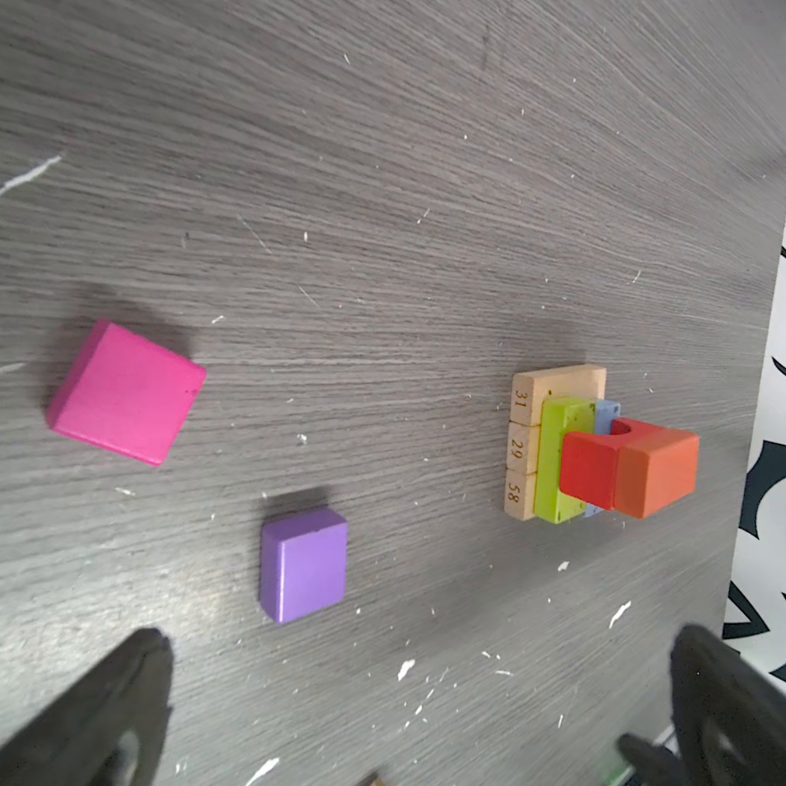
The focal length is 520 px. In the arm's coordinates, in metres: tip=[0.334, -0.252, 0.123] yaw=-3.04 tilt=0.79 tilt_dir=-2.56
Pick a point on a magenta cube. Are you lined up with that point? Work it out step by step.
Magenta cube: pixel (127, 393)
Where the gripper would land if it went straight down: (191, 492)
Gap right in the image ~ -0.021 m
Gap up in the image ~ 0.036 m
Image right, in the arm's axes = (cos(yaw), sin(yaw)) = (cos(-3.04), sin(-3.04)) = (-0.995, -0.101)
Image up, in the arm's axes = (-sin(yaw), cos(yaw)) = (0.101, -0.995)
Move = gap right * image right + gap up * image up = -0.021 * (-0.995, -0.101) + 0.036 * (0.101, -0.995) = (0.025, -0.034) m
Target = tip + move = (0.334, -0.252) + (0.025, -0.034) = (0.359, -0.286) m
Distance to move = sqrt(0.025**2 + (-0.034)**2) = 0.042 m
Lined up (within 0.02 m)? 0.042 >= 0.02, so no
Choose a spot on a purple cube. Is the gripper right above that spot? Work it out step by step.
Purple cube: pixel (303, 564)
Where the gripper would land if it went straight down: (191, 492)
Gap right in the image ~ 0.032 m
Gap up in the image ~ -0.029 m
Image right, in the arm's axes = (cos(yaw), sin(yaw)) = (cos(-3.04), sin(-3.04)) = (-0.995, -0.101)
Image up, in the arm's axes = (-sin(yaw), cos(yaw)) = (0.101, -0.995)
Move = gap right * image right + gap up * image up = 0.032 * (-0.995, -0.101) + (-0.029) * (0.101, -0.995) = (-0.035, 0.026) m
Target = tip + move = (0.334, -0.252) + (-0.035, 0.026) = (0.299, -0.226) m
Distance to move = sqrt((-0.035)**2 + 0.026**2) = 0.044 m
Lined up (within 0.02 m)? 0.044 >= 0.02, so no
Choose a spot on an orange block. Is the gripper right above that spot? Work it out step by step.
Orange block: pixel (658, 473)
Where the gripper would land if it went straight down: (191, 492)
Gap right in the image ~ 0.182 m
Gap up in the image ~ -0.017 m (as if seen from straight overhead; perspective puts the point's pixel above the landing spot)
Image right, in the arm's axes = (cos(yaw), sin(yaw)) = (cos(-3.04), sin(-3.04)) = (-0.995, -0.101)
Image up, in the arm's axes = (-sin(yaw), cos(yaw)) = (0.101, -0.995)
Move = gap right * image right + gap up * image up = 0.182 * (-0.995, -0.101) + (-0.017) * (0.101, -0.995) = (-0.183, -0.001) m
Target = tip + move = (0.334, -0.252) + (-0.183, -0.001) = (0.151, -0.253) m
Distance to move = sqrt((-0.183)**2 + (-0.001)**2) = 0.183 m
Lined up (within 0.02 m)? 0.183 >= 0.02, so no
